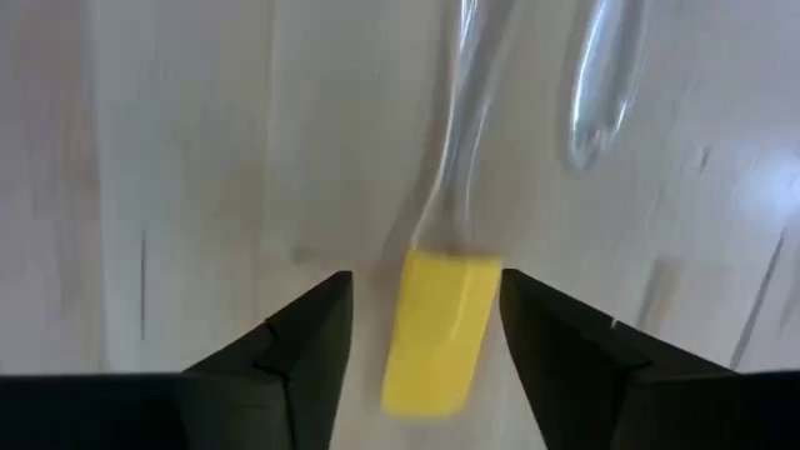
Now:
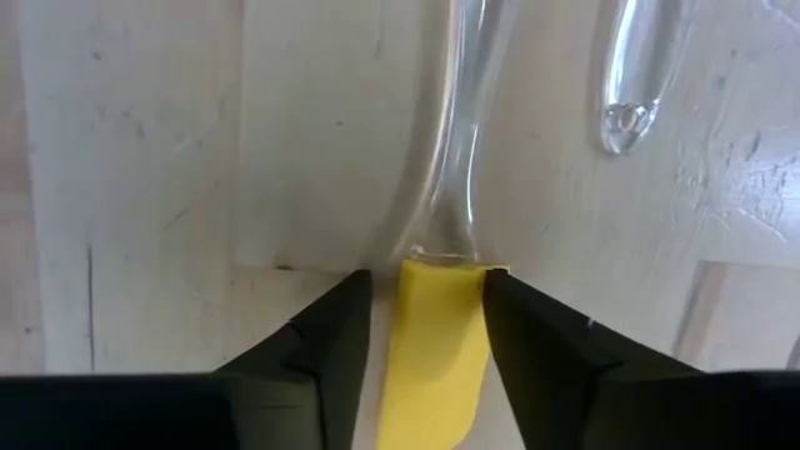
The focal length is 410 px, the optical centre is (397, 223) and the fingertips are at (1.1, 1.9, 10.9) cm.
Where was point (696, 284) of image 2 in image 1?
[654, 275]
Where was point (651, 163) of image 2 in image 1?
[612, 173]
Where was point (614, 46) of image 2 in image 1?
[578, 78]
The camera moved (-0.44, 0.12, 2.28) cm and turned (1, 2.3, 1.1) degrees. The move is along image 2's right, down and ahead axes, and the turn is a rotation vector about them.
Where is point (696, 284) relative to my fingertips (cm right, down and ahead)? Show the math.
Match in image 1: (654, 275)
Lens distortion: small
Without the rotation = (654, 275) rotated by (-1, -2.3, -1.1) degrees = (633, 276)
Disparity in x = 633 - 696 = -63 px
Pixels from centre = 633 - 397 = 236 px
Depth = (focal length * move right - pixels from centre * move ahead) / disparity = (410 * (-0.44) - 236 * 2.28) / (-63) = (-180.4 - 538.08) / (-63) = -718.48 / (-63) = 11.4 cm
Right of the camera = (x - centre x) * depth / focal length = (696 - 397) * 11.4 / 410 = 8.3 cm
Down from the camera = (y - centre y) * depth / focal length = (284 - 223) * 11.4 / 410 = 1.7 cm
Offset = (right, down, depth) - fingertips = (8.3, 1.7, 11.4) - (1.1, 1.9, 10.9) = (7.2, -0.2, 0.5) cm
Would closing now pinch that exact spot? no
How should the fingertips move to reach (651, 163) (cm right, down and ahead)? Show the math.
Match in image 1: (612, 173)
Lens distortion: small
Without the rotation = (612, 173) rotated by (-1, -2.3, -1.1) degrees = (590, 177)
Disparity in x = 590 - 651 = -61 px
Pixels from centre = 590 - 397 = 193 px
Depth = (focal length * move right - pixels from centre * move ahead) / disparity = (410 * (-0.44) - 193 * 2.28) / (-61) = (-180.4 - 440.04) / (-61) = -620.44 / (-61) = 10.2 cm
Right of the camera = (x - centre x) * depth / focal length = (651 - 397) * 10.2 / 410 = 6.3 cm
Down from the camera = (y - centre y) * depth / focal length = (163 - 223) * 10.2 / 410 = -1.5 cm
Offset = (right, down, depth) - fingertips = (6.3, -1.5, 10.2) - (1.1, 1.9, 10.9) = (5.2, -3.4, -0.7) cm
Would closing now pinch that exact spot? no
